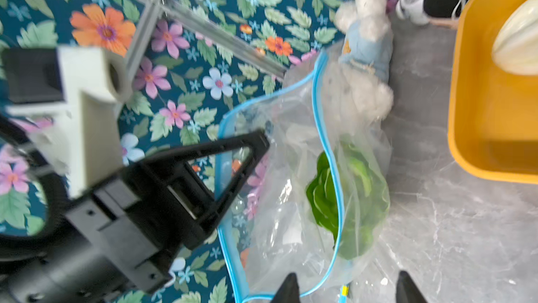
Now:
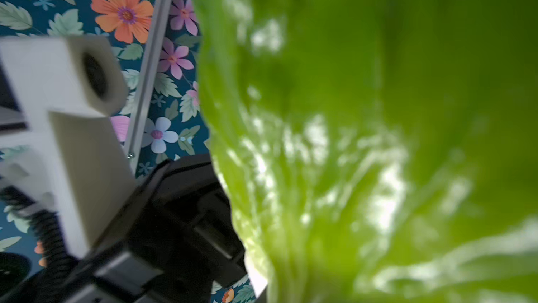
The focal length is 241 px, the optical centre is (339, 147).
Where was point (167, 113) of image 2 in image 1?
[136, 130]
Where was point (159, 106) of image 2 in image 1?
[127, 122]
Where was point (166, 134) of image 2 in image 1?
[131, 152]
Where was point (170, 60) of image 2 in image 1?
[146, 78]
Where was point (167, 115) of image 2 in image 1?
[135, 131]
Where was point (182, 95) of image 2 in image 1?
[154, 113]
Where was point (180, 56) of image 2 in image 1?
[157, 76]
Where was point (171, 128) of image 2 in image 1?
[138, 146]
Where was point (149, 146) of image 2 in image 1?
hidden
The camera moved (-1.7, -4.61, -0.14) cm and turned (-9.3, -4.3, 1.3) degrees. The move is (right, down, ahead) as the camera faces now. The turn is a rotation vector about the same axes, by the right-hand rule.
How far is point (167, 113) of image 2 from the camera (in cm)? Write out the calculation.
Same point in image 1: (136, 130)
Lens distortion: small
Corrected for the turn = (136, 130) rotated by (9.3, 4.3, -1.3) degrees = (160, 96)
Disparity in y = 96 − 113 = -17 px
Pixels from centre = 96 − 147 = -51 px
Depth = (focal length × move down − pixels from centre × move ahead) / disparity = (241 × (-4.61) − (-51) × (-0.14)) / (-17) = (-1111.01 − 7.14) / (-17) = -1118.15 / (-17) = 65.8 cm
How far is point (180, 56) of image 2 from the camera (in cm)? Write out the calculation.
Same point in image 1: (157, 76)
Lens distortion: small, but non-square pixels can throw off triangulation
Depth by eye ≈ 65.7 cm
